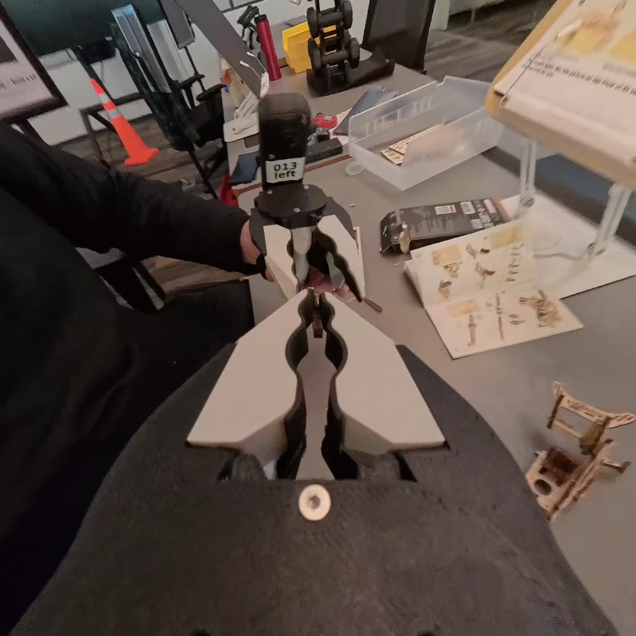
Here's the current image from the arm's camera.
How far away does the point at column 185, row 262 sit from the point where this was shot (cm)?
approximately 174.0 cm
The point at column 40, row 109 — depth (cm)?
approximately 64.8 cm
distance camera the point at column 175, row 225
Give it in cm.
approximately 36.0 cm
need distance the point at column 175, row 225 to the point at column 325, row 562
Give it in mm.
approximately 406 mm
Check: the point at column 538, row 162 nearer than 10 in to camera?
no
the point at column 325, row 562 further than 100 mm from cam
no
